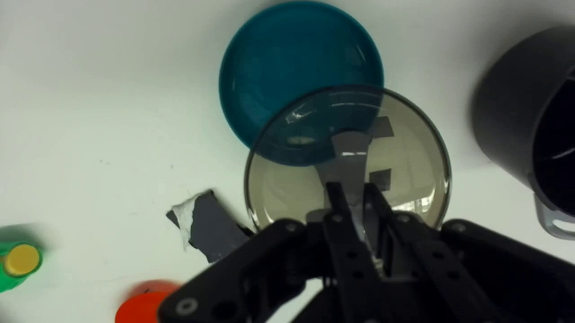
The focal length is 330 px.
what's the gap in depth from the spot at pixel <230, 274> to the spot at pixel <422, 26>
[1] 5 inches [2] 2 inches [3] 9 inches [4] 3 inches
1
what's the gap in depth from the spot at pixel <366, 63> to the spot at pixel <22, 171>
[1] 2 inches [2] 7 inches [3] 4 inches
1
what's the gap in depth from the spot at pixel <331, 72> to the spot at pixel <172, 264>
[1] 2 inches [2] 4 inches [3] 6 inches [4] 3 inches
4
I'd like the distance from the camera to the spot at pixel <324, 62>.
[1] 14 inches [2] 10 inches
2
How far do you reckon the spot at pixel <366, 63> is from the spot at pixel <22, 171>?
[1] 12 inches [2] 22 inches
1
